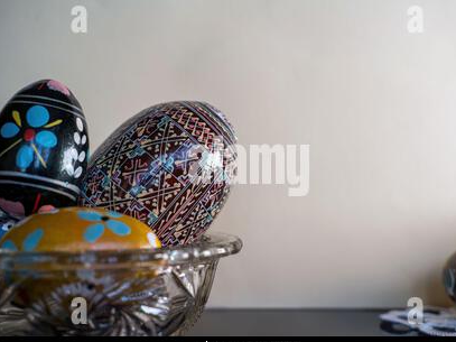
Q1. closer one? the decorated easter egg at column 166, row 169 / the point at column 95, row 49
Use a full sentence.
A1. Between the decorated easter egg at column 166, row 169 and the point at column 95, row 49, the one that comes first in depth is the decorated easter egg at column 166, row 169.

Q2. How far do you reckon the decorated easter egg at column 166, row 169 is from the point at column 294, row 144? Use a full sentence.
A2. The decorated easter egg at column 166, row 169 and the point at column 294, row 144 are 14.0cm apart.

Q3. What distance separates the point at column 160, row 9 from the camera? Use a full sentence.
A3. The point at column 160, row 9 sits 46.6cm from the camera.

